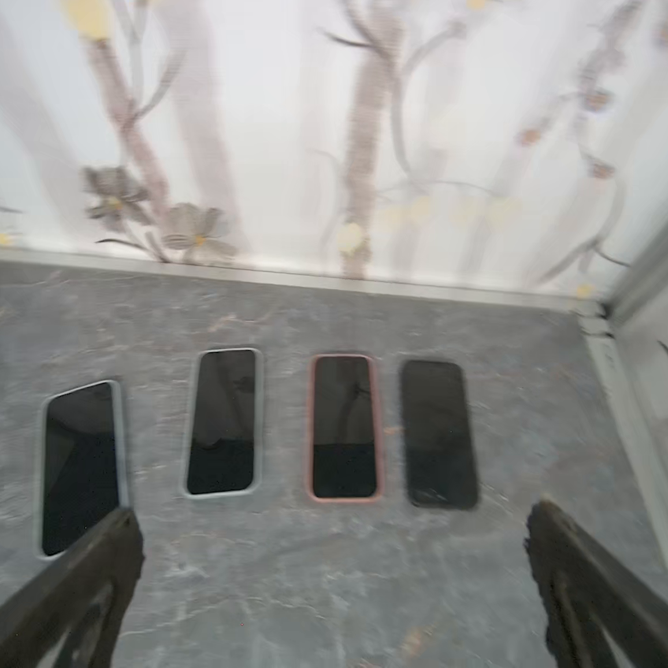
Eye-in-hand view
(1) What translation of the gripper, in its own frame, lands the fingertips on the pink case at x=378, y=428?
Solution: right 2.1 in, down 8.4 in, forward 10.3 in
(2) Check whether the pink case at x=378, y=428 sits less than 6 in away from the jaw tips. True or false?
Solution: false
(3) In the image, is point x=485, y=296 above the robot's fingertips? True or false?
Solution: true
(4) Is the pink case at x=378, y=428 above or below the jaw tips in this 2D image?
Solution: above
